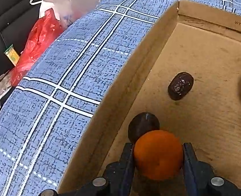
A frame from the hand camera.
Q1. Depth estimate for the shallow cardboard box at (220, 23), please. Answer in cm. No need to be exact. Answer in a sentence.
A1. It's about 19 centimeters away.

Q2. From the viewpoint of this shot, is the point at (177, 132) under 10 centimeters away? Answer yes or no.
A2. no

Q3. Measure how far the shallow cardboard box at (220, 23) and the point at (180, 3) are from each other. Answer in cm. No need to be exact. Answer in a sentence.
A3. It's about 6 centimeters.

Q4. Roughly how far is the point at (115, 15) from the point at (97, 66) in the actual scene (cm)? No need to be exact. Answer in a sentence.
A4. That's roughly 10 centimeters.

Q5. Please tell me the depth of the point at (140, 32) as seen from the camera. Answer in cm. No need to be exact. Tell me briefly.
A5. Looks like 22 centimeters.

